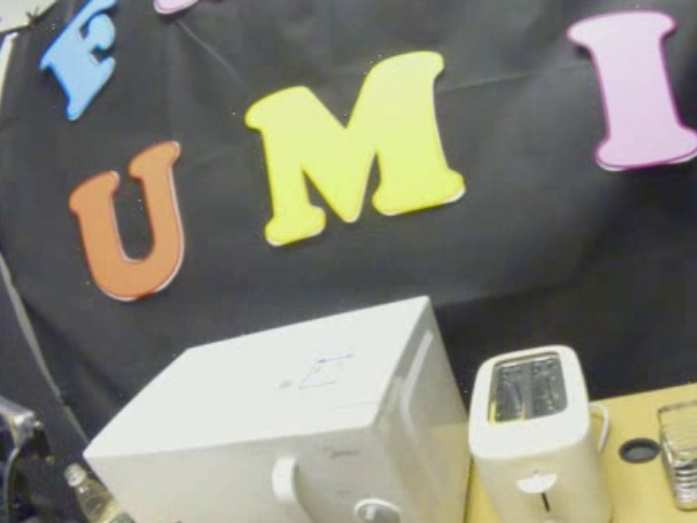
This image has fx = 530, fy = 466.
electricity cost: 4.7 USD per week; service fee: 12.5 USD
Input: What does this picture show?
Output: A white microwave-like appliance and a white toaster stand on a light wooden surface in front of a black backdrop decorated with big colourful letters.
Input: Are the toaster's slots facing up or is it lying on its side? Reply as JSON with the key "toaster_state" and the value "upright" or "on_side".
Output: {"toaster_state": "upright"}
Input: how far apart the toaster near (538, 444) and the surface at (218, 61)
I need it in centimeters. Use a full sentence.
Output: The segment joining the toaster near (538, 444) and the surface at (218, 61) has a length of 93.9 centimetres.
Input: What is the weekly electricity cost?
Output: 4.7 USD per week
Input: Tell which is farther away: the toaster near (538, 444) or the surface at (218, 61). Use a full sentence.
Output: Of the toaster near (538, 444) and the surface at (218, 61), the one with the larger depth is the surface at (218, 61).
